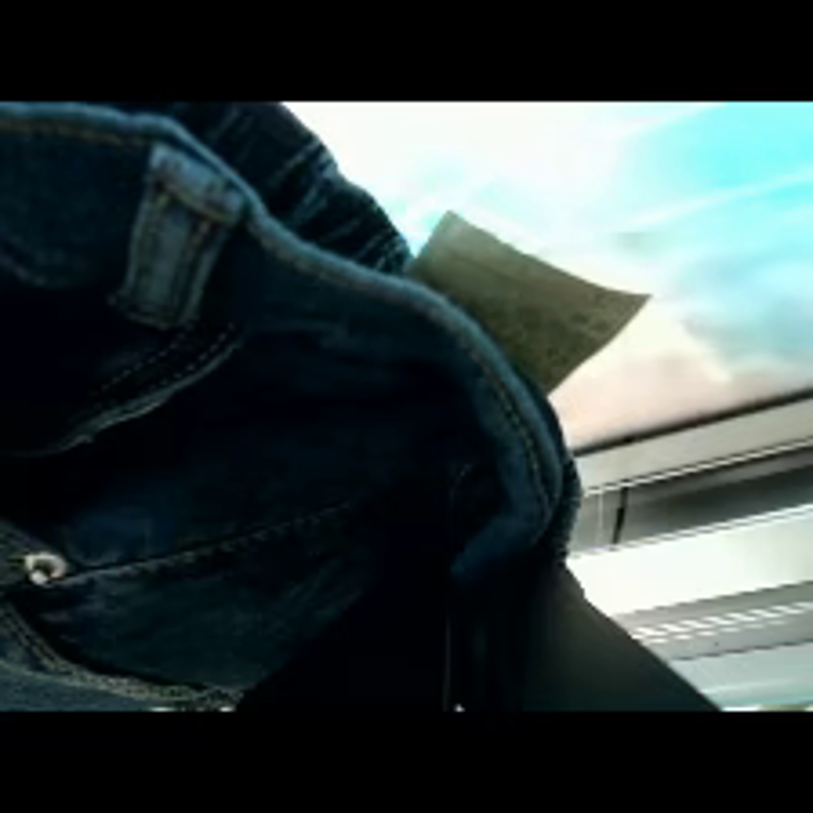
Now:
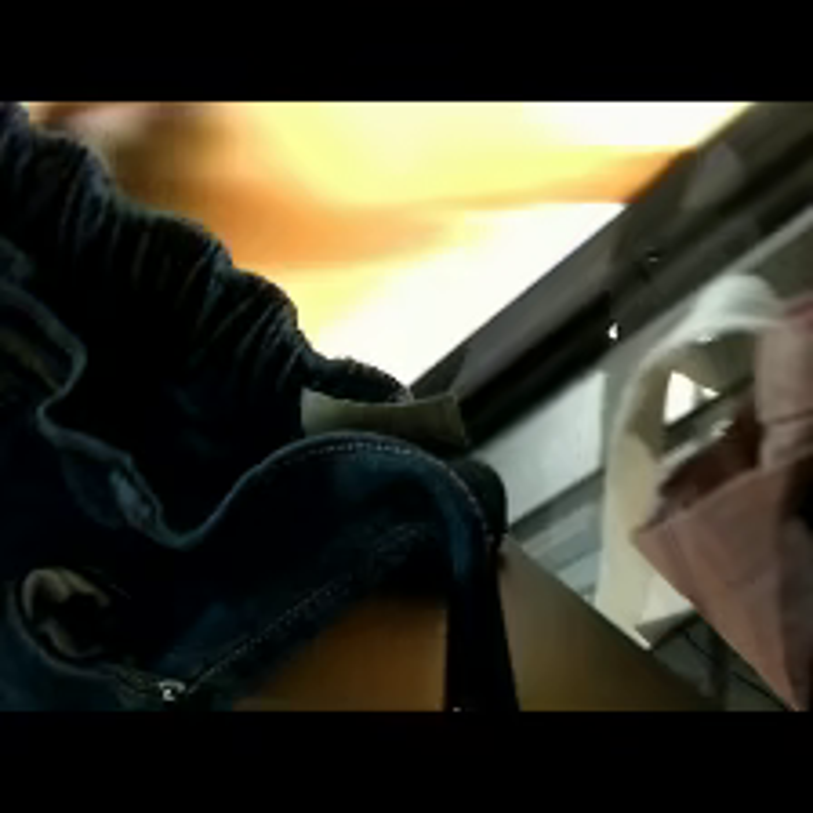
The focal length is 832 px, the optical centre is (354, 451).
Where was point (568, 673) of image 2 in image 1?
on the gripper
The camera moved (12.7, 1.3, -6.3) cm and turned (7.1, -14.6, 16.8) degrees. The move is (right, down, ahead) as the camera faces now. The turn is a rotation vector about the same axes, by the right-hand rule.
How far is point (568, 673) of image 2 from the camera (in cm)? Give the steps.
Same point in image 1: it moves with the camera, so can't triangulate
Depth: about 10.4 cm
